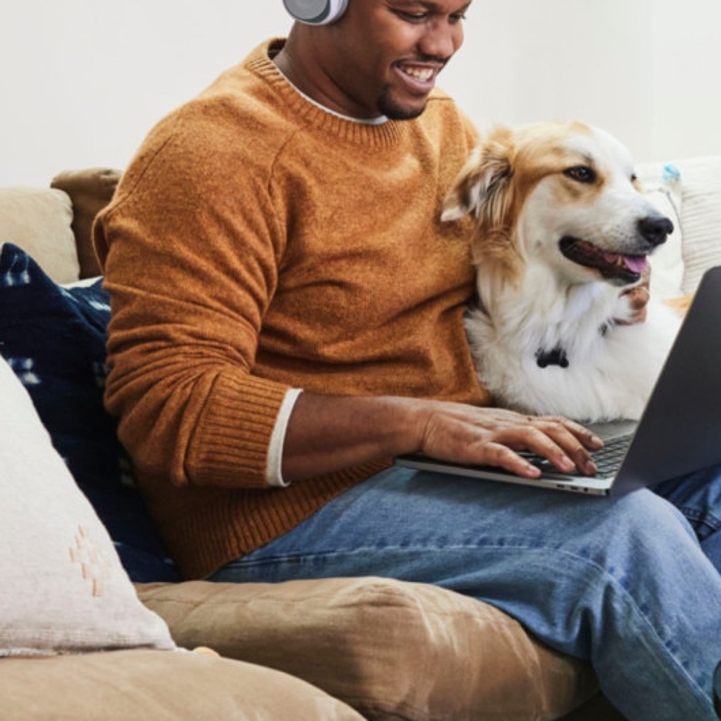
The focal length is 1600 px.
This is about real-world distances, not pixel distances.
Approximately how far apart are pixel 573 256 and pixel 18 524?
33.4 inches

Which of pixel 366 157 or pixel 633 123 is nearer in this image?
pixel 366 157

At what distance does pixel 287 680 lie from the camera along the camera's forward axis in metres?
1.24

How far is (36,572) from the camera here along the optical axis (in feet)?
3.96

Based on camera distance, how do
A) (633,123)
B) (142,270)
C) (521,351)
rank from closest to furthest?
1. (142,270)
2. (521,351)
3. (633,123)

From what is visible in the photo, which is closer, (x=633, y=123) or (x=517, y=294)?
(x=517, y=294)

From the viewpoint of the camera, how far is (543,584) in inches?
59.0

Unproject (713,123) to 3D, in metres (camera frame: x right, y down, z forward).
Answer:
(0.94, -0.63, 4.21)

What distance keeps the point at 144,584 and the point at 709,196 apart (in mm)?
1510

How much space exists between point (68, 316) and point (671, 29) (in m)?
2.76

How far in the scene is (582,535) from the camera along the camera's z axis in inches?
59.1

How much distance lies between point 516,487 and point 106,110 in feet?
3.92

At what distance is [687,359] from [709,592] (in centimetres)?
22

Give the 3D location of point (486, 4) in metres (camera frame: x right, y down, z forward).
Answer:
(0.27, -0.75, 3.35)

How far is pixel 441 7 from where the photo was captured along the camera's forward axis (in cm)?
169

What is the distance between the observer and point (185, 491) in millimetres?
1657

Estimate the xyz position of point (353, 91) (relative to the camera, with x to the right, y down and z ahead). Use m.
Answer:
(-0.01, -0.29, 1.71)

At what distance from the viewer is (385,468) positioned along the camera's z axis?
1.68m

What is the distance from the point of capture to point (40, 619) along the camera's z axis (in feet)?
3.96

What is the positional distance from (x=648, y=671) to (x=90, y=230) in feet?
3.34

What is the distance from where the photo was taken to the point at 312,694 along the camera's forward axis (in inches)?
48.3

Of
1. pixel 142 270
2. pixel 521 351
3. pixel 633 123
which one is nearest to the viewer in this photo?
pixel 142 270
